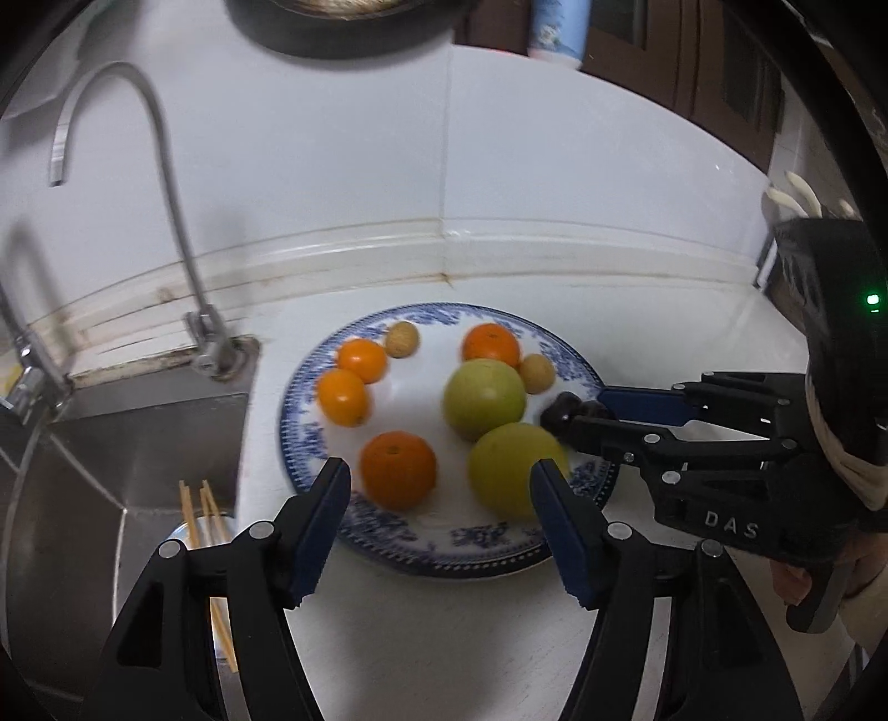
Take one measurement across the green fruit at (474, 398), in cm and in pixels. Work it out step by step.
Physical span ≈ 4.7 cm
Endpoints: (444, 413), (520, 378)
Apparent span = √((520 - 444)² + (413 - 378)²) = 84 px
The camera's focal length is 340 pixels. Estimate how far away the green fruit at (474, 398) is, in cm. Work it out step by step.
Distance from the camera = focal length × physical span / apparent span = 340 × 4.7 / 84 = 19.0 cm
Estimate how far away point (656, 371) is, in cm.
26.4
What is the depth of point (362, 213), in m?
0.30
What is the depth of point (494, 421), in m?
0.18
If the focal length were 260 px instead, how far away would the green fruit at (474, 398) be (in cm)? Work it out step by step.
Distance from the camera = focal length × physical span / apparent span = 260 × 4.7 / 84 = 14.5 cm
